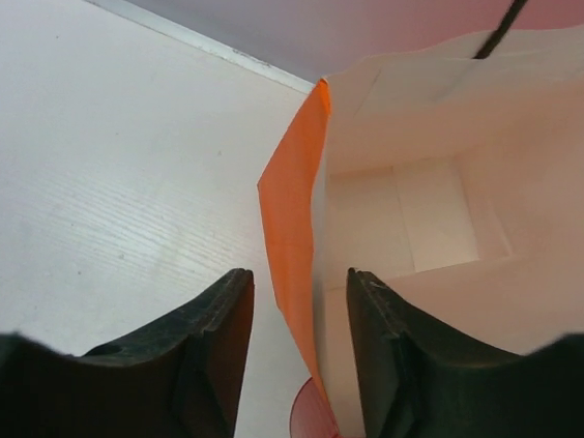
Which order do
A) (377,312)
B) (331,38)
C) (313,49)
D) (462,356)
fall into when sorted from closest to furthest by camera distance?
(462,356), (377,312), (331,38), (313,49)

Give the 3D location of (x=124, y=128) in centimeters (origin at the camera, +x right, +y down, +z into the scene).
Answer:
(-16.0, -8.6, 39.1)

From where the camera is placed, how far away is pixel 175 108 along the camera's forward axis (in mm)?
397

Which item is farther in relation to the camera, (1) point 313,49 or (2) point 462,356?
(1) point 313,49

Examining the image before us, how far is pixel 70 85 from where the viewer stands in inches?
15.40

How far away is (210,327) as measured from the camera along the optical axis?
3.43 inches

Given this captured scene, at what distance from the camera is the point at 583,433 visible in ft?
0.097

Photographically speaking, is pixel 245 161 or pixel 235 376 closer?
pixel 235 376

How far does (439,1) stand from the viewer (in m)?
0.269

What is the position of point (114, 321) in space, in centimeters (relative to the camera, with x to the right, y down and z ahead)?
(-15.9, 9.2, 36.9)

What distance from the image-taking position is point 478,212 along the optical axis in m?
0.406

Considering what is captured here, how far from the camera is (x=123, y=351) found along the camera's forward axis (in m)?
0.072

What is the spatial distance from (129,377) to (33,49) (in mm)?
455

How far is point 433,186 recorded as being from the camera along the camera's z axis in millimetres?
411

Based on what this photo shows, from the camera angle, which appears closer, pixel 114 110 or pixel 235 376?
pixel 235 376

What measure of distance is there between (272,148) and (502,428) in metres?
0.373

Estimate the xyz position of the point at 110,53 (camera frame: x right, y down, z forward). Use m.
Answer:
(-0.178, -0.163, 0.398)

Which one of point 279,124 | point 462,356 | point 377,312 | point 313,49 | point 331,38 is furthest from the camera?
point 279,124

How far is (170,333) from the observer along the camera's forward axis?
0.275ft

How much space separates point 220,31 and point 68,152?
190mm

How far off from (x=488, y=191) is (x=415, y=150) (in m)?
0.094

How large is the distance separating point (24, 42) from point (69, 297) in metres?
0.249

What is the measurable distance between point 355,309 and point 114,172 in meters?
0.333
